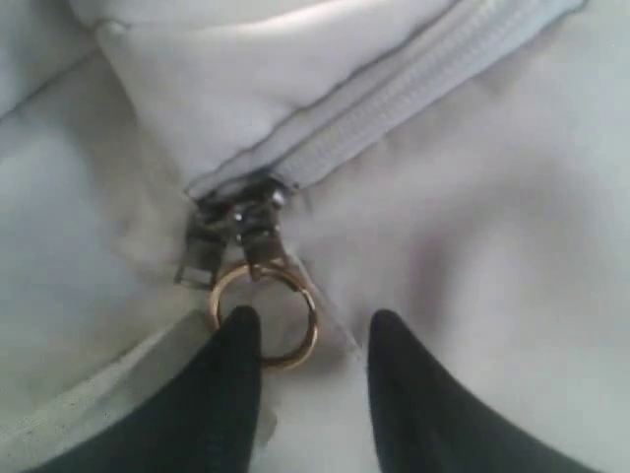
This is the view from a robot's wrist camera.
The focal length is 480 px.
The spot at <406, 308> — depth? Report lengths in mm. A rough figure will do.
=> About 136 mm
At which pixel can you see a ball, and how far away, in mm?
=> Not in this picture
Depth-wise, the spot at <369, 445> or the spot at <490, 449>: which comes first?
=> The spot at <490, 449>
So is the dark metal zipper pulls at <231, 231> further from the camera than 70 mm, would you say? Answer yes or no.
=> Yes
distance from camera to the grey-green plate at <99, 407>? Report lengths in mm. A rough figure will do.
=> Can't see any grey-green plate
